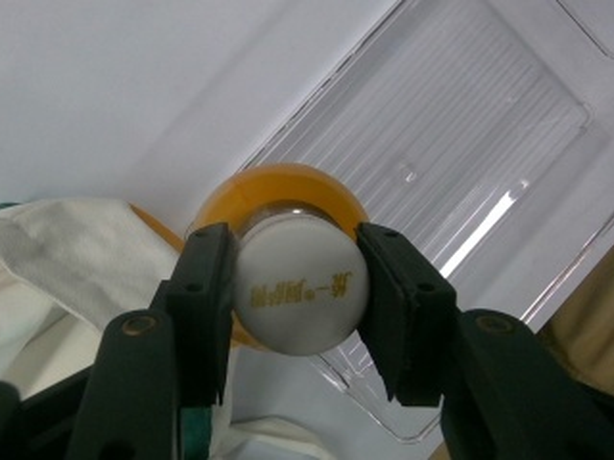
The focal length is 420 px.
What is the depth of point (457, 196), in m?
0.281
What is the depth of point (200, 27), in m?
0.259
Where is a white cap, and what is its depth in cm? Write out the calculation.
Location: (302, 276)
Endpoints: (301, 215), (301, 353)
Span in the image = 353 - 215 = 138 px
Physical span ~ 3.0 cm
Depth = focal length * physical span / span in the image = 420 * 3.0 / 138 = 9.1 cm
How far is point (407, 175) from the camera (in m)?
0.276
